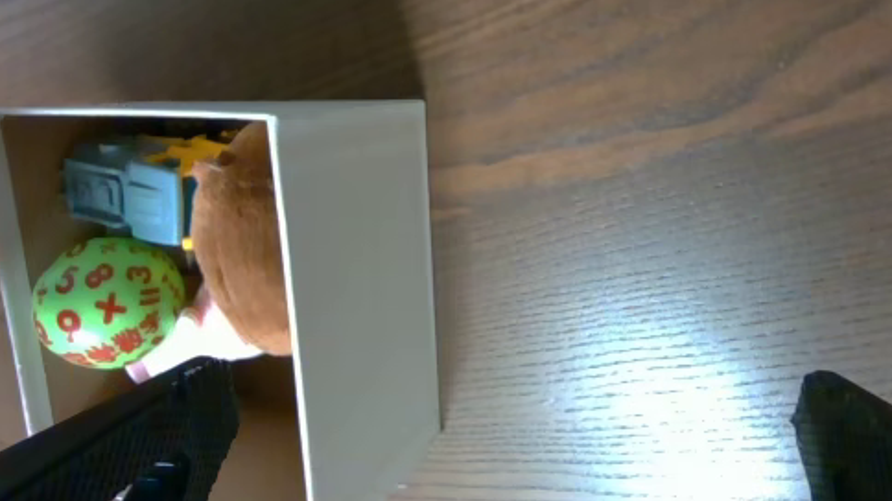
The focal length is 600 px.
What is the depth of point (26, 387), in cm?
30.4
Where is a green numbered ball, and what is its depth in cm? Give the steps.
Position in the image: (107, 293)
Endpoints: (47, 272), (169, 333)
Apparent span = √((169 − 47)² + (333 − 272)²) = 136 px
True span ≈ 6.8 cm
Depth = focal length × true span / apparent span = 600 × 6.8 / 136 = 30.0 cm
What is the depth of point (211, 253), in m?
0.250
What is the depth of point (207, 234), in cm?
25.1
